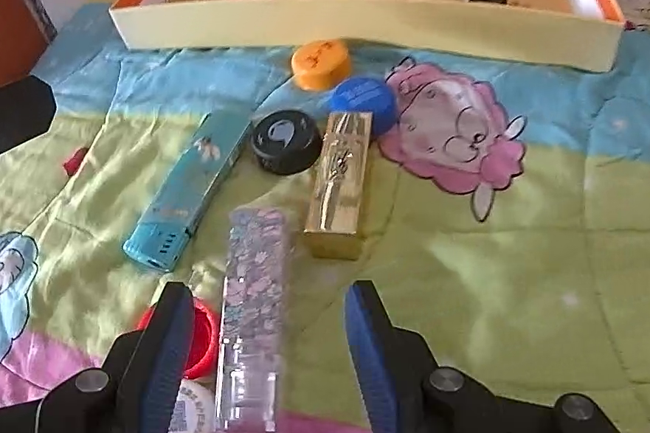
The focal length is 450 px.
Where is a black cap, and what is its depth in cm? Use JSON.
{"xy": [287, 141], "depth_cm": 19.2}
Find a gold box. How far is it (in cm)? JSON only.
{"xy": [336, 195], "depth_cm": 16.4}
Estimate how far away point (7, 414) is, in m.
0.069
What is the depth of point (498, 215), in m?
0.161
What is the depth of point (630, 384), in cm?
10.7
